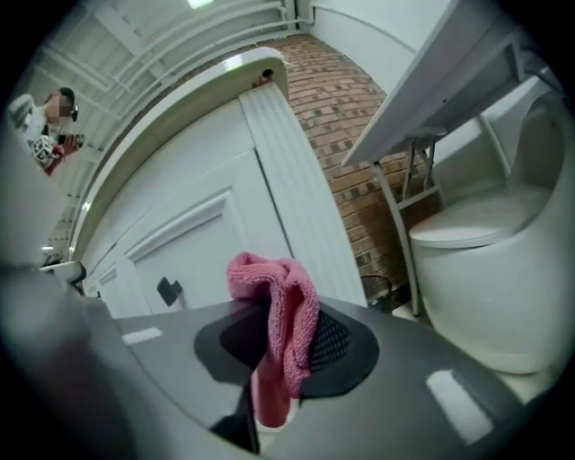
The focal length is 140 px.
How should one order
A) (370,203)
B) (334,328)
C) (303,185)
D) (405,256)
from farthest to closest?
(370,203)
(405,256)
(303,185)
(334,328)

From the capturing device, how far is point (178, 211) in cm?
12.3

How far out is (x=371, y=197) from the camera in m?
0.574

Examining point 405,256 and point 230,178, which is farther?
point 405,256

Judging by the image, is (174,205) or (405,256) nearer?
(174,205)

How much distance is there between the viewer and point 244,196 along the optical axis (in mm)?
119

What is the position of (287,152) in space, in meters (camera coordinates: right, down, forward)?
(-0.001, -0.071, 0.117)

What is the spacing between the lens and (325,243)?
113 millimetres

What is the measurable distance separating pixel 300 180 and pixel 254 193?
4.3cm

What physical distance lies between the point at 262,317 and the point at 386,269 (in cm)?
70.0

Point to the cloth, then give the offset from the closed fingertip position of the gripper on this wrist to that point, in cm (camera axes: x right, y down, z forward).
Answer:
(280, 332), offset (0.2, 1.4, -3.2)

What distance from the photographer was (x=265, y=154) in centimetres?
11.9

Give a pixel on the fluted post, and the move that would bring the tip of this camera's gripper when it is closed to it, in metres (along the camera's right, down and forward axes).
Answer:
(296,180), offset (0.014, -0.095, 0.010)

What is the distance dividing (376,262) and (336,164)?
19.65 inches

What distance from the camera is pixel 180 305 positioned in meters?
0.131

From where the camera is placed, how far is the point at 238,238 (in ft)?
0.395

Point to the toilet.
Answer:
(494, 260)

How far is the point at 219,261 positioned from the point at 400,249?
75.2cm

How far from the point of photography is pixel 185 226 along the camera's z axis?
0.123 meters

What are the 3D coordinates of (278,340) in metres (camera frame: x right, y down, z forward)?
(-0.007, 0.074, 0.074)
